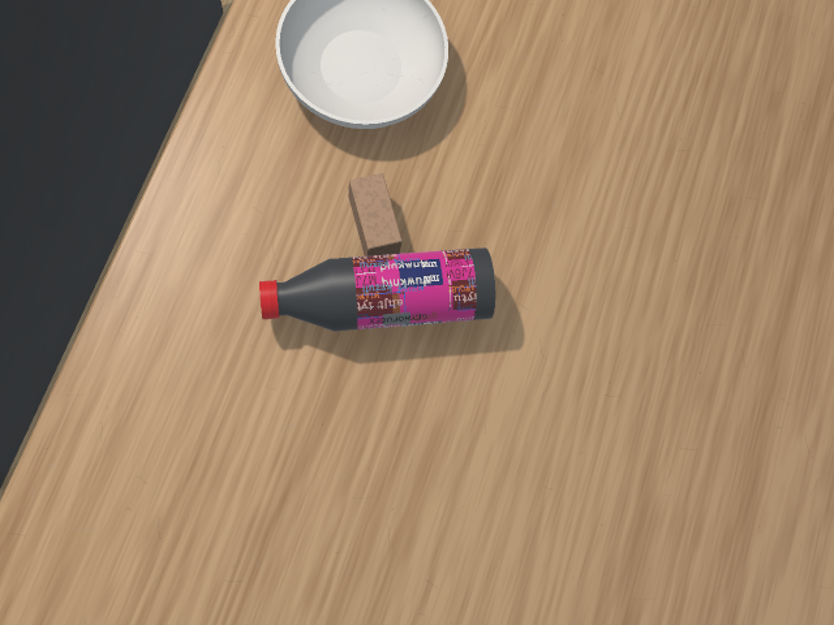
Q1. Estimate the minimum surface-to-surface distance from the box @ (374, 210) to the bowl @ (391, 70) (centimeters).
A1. 4.2cm

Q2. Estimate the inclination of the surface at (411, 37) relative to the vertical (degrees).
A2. 61 degrees

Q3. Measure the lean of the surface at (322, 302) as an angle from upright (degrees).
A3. 54 degrees

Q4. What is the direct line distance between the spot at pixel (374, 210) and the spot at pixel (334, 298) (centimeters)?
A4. 8.8cm

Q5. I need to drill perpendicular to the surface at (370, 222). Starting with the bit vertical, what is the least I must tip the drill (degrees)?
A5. 0 degrees

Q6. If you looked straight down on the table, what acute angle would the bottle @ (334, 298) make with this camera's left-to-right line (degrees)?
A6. 6 degrees

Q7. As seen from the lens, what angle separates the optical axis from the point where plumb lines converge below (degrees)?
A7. 15 degrees

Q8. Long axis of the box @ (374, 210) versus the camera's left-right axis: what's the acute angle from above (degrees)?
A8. 75 degrees

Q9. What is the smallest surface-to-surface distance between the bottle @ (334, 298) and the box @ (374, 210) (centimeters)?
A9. 0.5cm

